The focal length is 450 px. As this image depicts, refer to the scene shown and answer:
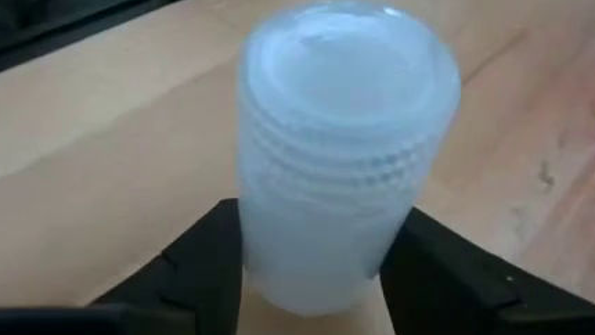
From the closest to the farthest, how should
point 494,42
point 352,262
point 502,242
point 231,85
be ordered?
point 352,262 → point 502,242 → point 231,85 → point 494,42

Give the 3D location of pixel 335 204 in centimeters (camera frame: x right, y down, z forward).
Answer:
(0.6, 0.6, 6.9)

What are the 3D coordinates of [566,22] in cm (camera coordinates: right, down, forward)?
(13.8, -7.5, 23.5)

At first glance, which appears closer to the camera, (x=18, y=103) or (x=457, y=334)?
(x=457, y=334)

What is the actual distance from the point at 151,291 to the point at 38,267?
68mm

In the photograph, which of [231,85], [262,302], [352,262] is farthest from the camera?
[231,85]

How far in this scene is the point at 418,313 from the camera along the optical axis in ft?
0.271

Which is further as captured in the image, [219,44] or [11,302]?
[219,44]

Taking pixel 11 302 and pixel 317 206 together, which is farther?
pixel 11 302

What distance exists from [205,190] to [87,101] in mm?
56

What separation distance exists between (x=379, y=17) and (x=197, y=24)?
0.435ft

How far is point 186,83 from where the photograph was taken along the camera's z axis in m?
0.162

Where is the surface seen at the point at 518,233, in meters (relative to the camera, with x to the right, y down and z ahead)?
(0.067, 0.020, 0.143)

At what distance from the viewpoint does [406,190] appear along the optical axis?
0.071m

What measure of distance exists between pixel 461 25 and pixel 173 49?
0.138m

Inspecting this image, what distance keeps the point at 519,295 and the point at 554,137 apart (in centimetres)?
13.2

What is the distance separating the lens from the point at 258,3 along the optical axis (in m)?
0.203

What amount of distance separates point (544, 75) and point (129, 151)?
17.7 cm

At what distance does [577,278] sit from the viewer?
5.37 inches

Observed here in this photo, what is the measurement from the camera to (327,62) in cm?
6.6

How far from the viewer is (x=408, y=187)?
70 millimetres

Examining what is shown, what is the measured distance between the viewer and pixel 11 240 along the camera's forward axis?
114 mm

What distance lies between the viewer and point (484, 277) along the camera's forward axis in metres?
0.069
